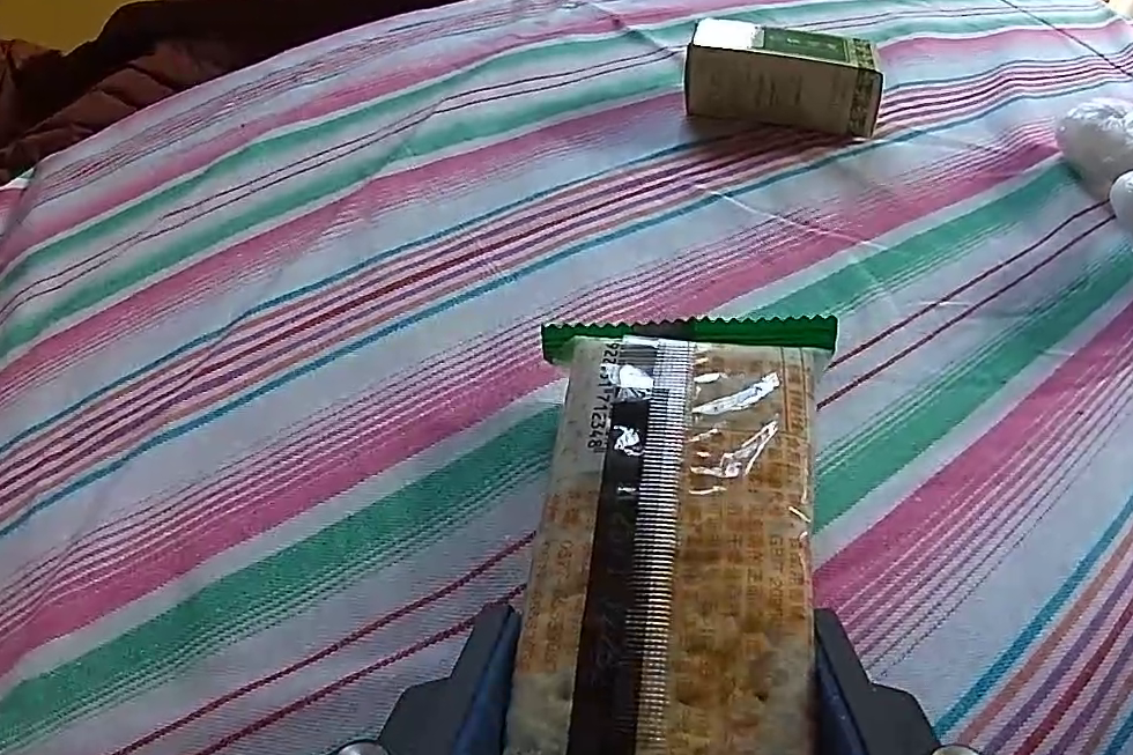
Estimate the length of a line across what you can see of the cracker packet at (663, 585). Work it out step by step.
Actual size ≈ 4.5 cm
Edge pixels: (526, 584), (811, 587)
Size in the image = sqrt((811 - 526)^2 + (587 - 584)^2) = 285 px
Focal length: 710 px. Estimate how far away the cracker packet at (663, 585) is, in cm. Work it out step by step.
Distance = focal length * actual size / size in the image = 710 * 4.5 / 285 = 11.2 cm
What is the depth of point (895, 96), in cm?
27.6
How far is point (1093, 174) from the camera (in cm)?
23.9
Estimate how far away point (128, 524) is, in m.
0.130
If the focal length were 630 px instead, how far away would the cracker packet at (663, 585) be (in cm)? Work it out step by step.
Distance = focal length * actual size / size in the image = 630 * 4.5 / 285 = 9.9 cm
